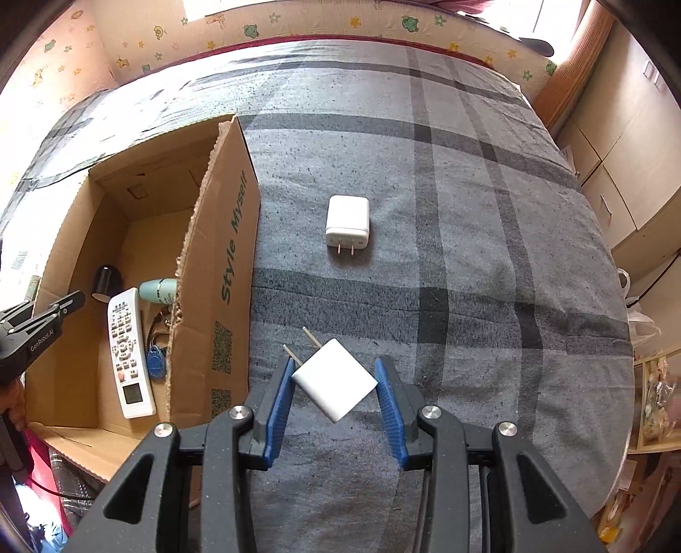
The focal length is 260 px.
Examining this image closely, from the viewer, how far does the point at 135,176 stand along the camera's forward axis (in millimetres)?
217

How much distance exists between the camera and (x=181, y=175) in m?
0.24

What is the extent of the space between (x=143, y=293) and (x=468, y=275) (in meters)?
0.34

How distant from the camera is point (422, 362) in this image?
212 mm

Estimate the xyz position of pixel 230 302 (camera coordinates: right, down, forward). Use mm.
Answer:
(-79, 5, 187)

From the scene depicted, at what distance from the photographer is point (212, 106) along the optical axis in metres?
0.40

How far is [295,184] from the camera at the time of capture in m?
0.29

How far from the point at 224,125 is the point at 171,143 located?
3.10 inches

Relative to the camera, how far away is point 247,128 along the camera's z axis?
0.35 metres

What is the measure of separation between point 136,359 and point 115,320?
0.181 feet

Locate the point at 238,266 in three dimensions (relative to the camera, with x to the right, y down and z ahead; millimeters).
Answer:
(-81, -24, 205)

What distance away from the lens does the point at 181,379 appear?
11.3 cm

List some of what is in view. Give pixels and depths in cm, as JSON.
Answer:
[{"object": "white charger", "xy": [335, 384], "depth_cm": 10.6}, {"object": "grey plaid bed", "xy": [468, 213], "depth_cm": 27.7}]

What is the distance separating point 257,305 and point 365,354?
0.11 meters

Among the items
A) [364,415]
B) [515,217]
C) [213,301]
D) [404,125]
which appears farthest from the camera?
[404,125]

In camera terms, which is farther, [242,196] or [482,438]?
[242,196]

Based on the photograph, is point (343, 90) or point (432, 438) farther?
point (343, 90)

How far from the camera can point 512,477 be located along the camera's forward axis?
0.04 m
